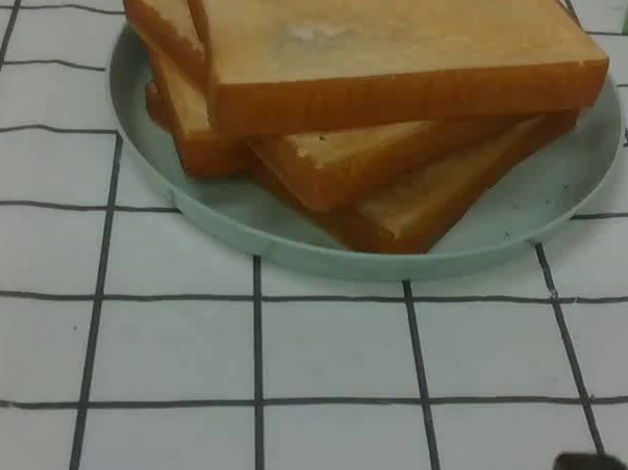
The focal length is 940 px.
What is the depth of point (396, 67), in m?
0.267
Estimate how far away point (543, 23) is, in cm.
29.9
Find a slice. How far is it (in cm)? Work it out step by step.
Position in the image: (377, 11)
Edge pixels: (195, 18), (571, 18)
Size in the image = 571 − 195 = 376 px
Real size ≈ 12.1 cm
Depth = focal length × real size ÷ size in the image = 940 × 12.1 ÷ 376 = 30.2 cm
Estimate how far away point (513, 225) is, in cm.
32.3
